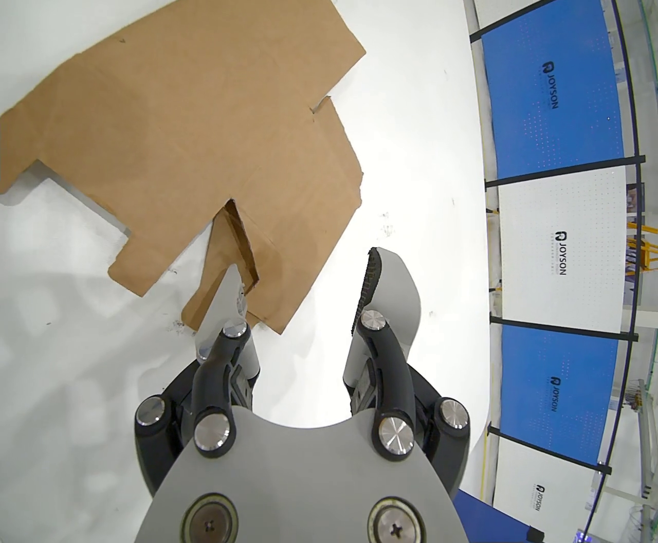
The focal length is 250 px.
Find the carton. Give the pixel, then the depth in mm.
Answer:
(196,133), 124 mm

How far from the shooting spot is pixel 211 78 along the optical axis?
0.128 meters

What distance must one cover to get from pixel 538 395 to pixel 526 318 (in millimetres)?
888

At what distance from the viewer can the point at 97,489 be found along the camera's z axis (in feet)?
0.334

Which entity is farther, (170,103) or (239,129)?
(239,129)

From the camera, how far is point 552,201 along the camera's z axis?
81.28 inches

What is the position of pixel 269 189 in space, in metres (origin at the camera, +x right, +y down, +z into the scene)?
(-0.027, -0.045, 0.150)

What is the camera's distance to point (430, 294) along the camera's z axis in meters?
0.293

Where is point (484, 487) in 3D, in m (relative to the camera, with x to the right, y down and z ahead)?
(2.144, 2.769, 2.761)

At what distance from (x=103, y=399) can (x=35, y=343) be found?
0.036 meters

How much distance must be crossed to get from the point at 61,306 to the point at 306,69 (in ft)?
0.631

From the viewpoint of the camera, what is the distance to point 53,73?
0.292 ft

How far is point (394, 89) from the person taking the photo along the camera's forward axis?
0.244 m

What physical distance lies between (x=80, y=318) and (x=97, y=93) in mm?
95

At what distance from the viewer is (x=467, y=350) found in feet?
1.222

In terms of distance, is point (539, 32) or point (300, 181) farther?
point (539, 32)

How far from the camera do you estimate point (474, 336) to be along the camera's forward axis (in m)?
0.391
